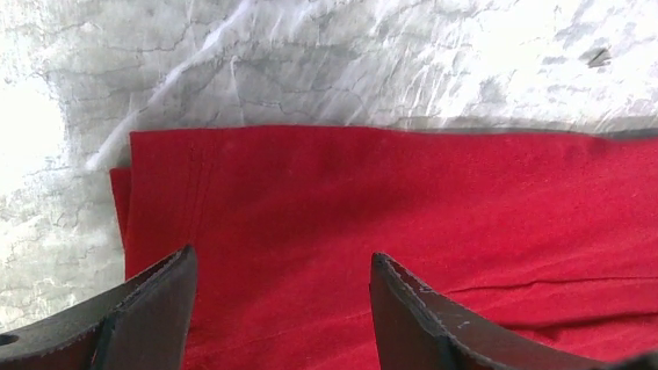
the red cloth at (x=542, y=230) left/right of gripper: Right.
remaining stroke from the gripper tips to the red cloth: 50 mm.
